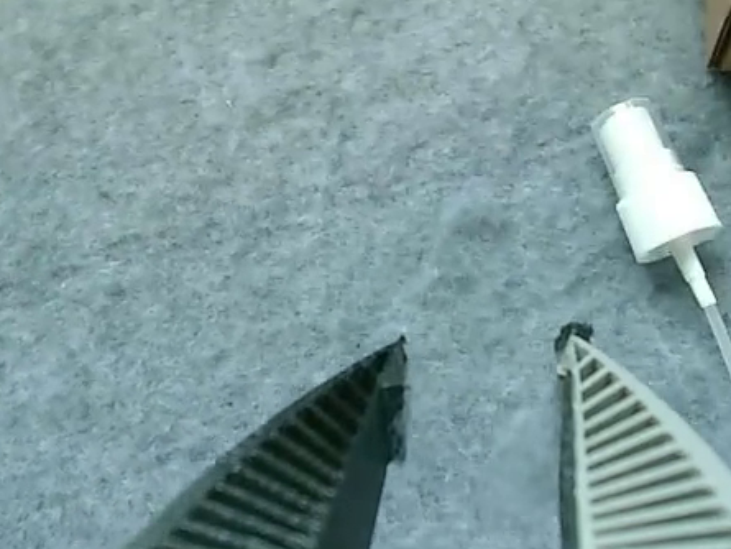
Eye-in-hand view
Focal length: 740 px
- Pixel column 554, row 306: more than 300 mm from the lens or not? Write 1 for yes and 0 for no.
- 0
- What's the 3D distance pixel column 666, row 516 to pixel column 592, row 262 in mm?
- Around 124 mm
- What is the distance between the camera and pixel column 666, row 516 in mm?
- Around 87 mm
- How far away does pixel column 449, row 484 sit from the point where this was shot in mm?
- Around 205 mm
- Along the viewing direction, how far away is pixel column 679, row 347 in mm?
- Around 194 mm
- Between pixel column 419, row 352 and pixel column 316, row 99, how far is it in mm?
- Around 87 mm
